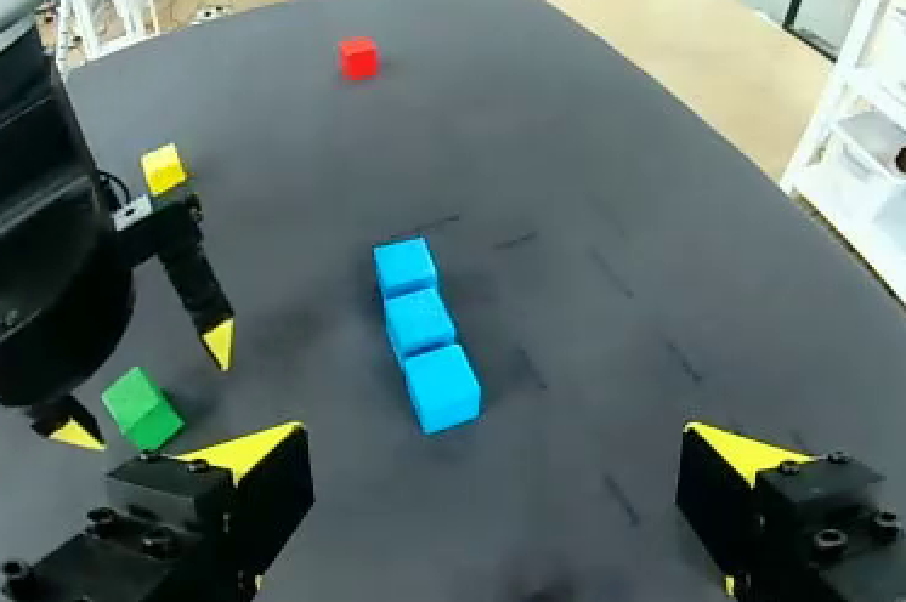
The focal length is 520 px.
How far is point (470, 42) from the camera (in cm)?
54.5
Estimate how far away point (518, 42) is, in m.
0.558
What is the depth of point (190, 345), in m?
0.261
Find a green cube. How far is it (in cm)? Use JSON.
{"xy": [144, 416], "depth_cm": 20.0}
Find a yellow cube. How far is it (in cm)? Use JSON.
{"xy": [161, 166], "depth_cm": 32.2}
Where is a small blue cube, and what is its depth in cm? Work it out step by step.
Pixel: (440, 379)
Edge pixels: (410, 399), (475, 377)
Apparent size = √((475 − 410)² + (399 − 377)²) = 69 px
True size ≈ 3.2 cm
Depth = focal length × true size ÷ apparent size = 520 × 3.2 ÷ 69 = 24.1 cm
